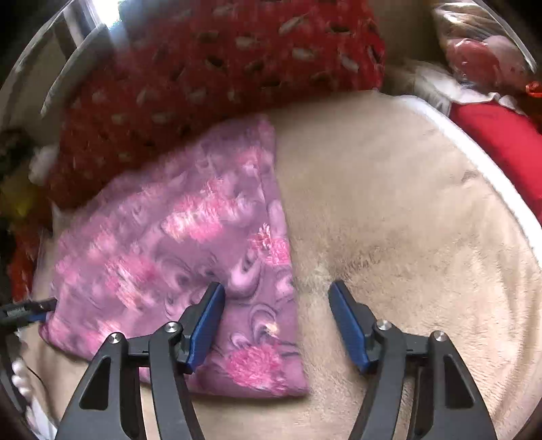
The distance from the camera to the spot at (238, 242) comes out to five inches.
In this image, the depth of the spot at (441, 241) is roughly four inches.
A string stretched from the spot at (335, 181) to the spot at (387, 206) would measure two inches.
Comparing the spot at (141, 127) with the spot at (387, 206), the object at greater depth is the spot at (141, 127).
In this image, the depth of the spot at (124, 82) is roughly ten inches.
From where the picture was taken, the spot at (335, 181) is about six inches away.
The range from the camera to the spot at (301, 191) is six inches.
